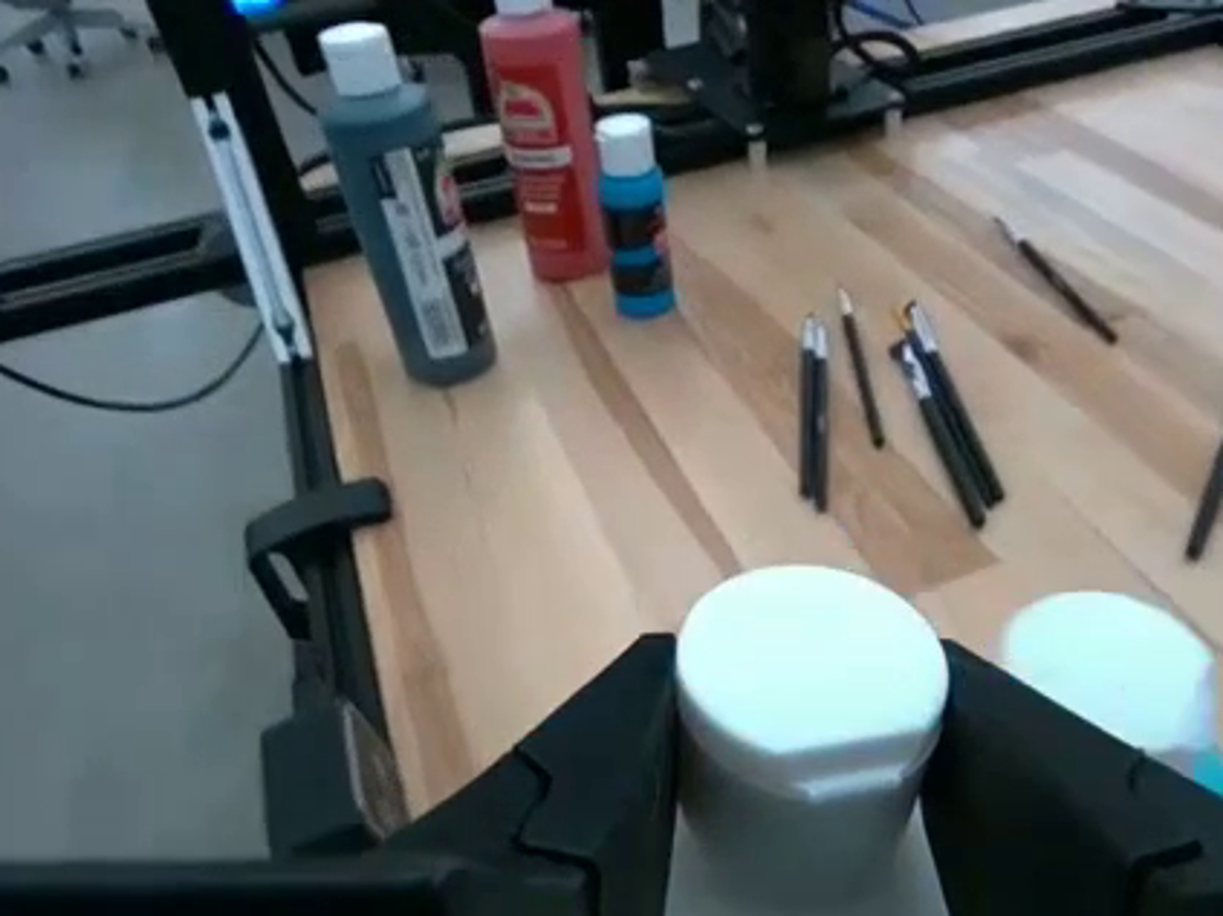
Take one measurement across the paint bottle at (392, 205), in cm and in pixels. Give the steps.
Physical size ≈ 4.8 cm
Edge pixels: (350, 218), (455, 186)
Size in the image = √((455 - 350)² + (218 - 186)²) = 110 px
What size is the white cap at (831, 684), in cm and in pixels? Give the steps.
Physical size ≈ 2.6 cm
Edge pixels: (680, 684), (946, 684)
Size in the image = 946 - 680 = 266 px
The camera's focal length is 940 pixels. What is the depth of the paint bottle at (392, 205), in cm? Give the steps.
Distance from the camera = focal length · physical size / size in the image = 940 · 4.8 / 110 = 41.0 cm
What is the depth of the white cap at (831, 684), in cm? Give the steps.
Distance from the camera = focal length · physical size / size in the image = 940 · 2.6 / 266 = 9.2 cm
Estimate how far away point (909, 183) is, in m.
0.609
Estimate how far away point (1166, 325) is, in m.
0.470
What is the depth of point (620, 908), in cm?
7.0
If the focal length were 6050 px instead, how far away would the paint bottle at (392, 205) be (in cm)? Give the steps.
Distance from the camera = focal length · physical size / size in the image = 6050 · 4.8 / 110 = 264.0 cm
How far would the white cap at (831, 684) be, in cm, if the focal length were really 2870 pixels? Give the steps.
Distance from the camera = focal length · physical size / size in the image = 2870 · 2.6 / 266 = 28.1 cm
